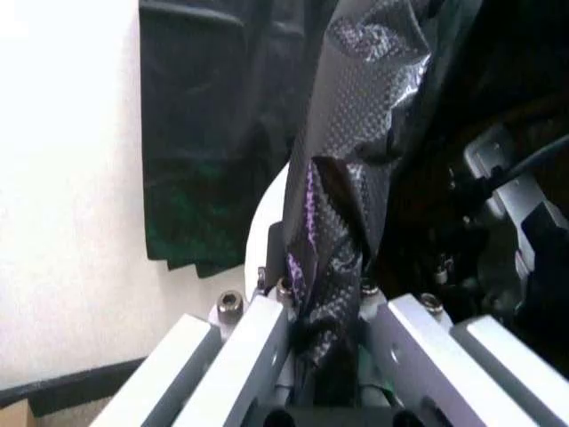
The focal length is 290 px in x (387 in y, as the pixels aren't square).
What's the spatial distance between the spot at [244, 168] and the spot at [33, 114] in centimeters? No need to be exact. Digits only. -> 24
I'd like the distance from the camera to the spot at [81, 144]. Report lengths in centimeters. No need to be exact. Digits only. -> 35
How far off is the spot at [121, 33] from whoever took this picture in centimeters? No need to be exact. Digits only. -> 32
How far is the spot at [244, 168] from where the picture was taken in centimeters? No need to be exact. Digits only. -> 38
